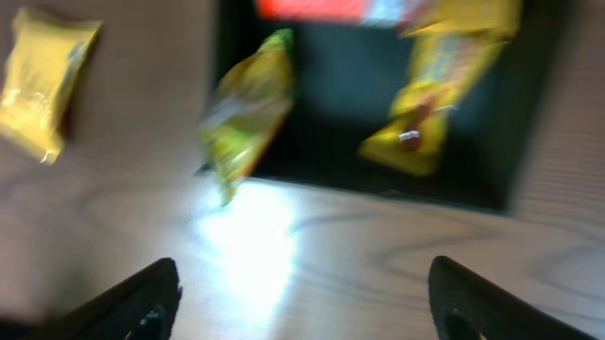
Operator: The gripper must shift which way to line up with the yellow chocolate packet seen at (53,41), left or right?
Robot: left
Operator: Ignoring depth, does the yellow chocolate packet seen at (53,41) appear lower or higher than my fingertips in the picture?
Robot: higher
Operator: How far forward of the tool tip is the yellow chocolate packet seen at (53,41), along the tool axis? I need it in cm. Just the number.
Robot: 18.9
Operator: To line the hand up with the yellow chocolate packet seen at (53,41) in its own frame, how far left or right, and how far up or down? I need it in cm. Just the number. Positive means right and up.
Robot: (-19.8, 6.3)
